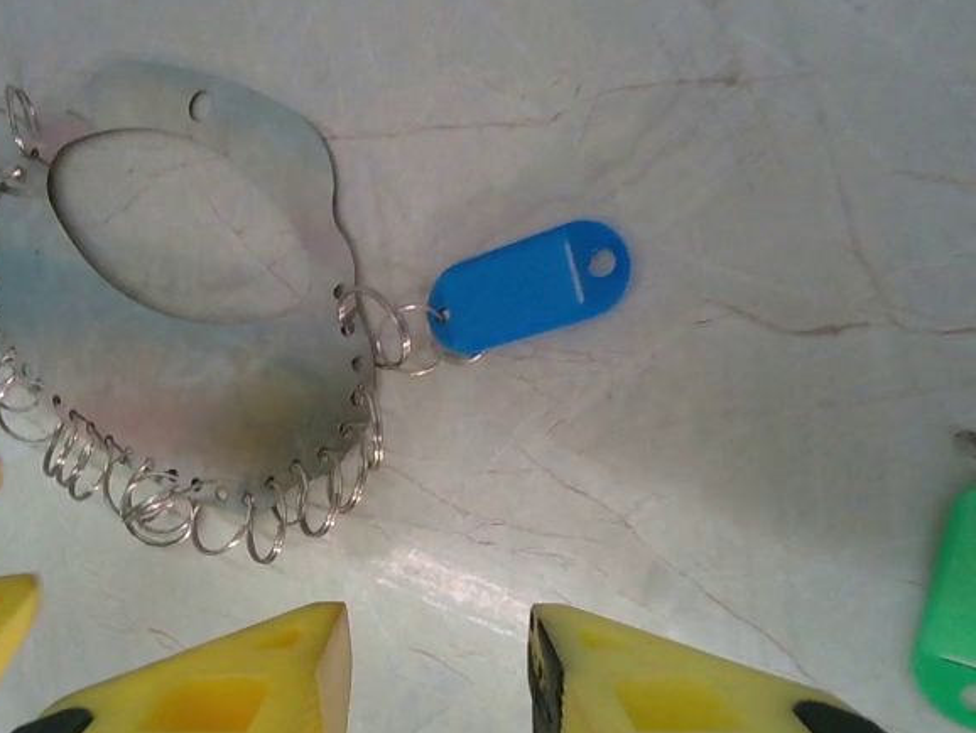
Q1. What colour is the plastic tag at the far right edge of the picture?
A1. Green

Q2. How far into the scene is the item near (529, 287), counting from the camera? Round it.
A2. 15 cm

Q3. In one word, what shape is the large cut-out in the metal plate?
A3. Oval

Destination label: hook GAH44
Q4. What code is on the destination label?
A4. The destination label's code is GAH44.

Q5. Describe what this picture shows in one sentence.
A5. A metal plate with many small rings along its edge lies on a pale, veined surface with a blue plastic tag attached, a green tag at the right, and yellow gripper fingers at the bottom.

